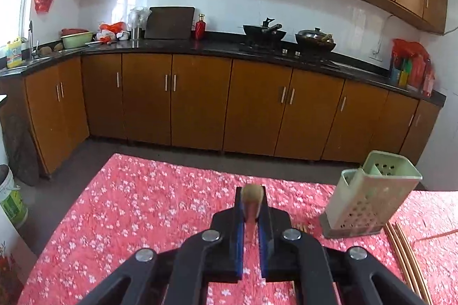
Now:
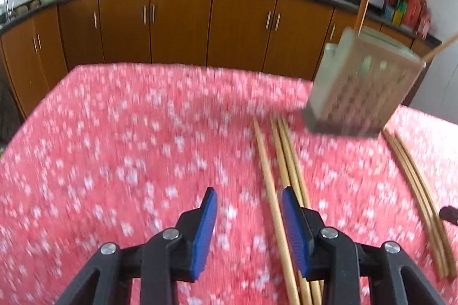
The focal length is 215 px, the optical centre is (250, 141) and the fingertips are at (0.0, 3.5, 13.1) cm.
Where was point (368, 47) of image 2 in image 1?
[374, 181]
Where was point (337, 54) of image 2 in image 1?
[350, 184]
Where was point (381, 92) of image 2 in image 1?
[383, 205]
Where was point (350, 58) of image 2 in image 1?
[360, 190]
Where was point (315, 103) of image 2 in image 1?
[330, 217]
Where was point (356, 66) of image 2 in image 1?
[365, 194]
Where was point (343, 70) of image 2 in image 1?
[354, 198]
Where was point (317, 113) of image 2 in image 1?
[331, 226]
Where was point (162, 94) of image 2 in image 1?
[205, 203]
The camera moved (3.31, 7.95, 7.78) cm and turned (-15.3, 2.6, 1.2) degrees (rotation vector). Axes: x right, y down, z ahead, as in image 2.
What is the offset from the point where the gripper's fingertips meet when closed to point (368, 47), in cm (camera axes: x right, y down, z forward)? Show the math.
Match in image 1: (374, 181)
Lens distortion: too large to triangulate
Depth by eye ≈ 18.5 cm
Right of the camera ≈ 12.3 cm
Down from the camera ≈ -9.8 cm
Offset = (right, down, depth) - fingertips = (12.3, -9.8, 18.5) - (0.0, 3.5, 13.1) = (12.3, -13.3, 5.4) cm
Between the fingers? no
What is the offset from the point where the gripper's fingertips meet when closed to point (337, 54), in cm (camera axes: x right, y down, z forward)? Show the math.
Match in image 1: (350, 184)
Lens distortion: too large to triangulate
Depth by eye ≈ 20.9 cm
Right of the camera ≈ 9.5 cm
Down from the camera ≈ -9.5 cm
Offset = (right, down, depth) - fingertips = (9.5, -9.5, 20.9) - (0.0, 3.5, 13.1) = (9.5, -13.0, 7.8) cm
Between the fingers? no
